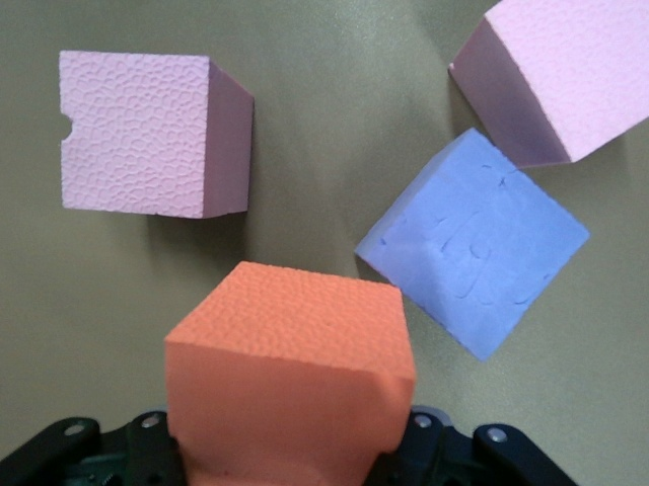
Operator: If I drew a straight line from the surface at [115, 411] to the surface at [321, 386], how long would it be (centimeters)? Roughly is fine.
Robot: 20 centimeters
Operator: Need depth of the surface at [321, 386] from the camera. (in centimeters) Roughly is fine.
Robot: 9 centimeters
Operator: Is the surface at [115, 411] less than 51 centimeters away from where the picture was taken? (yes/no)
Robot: yes
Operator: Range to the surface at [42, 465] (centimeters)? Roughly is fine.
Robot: 9 centimeters
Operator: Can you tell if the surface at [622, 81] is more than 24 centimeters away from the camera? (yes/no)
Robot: no
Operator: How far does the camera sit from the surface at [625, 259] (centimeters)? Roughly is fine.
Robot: 20 centimeters
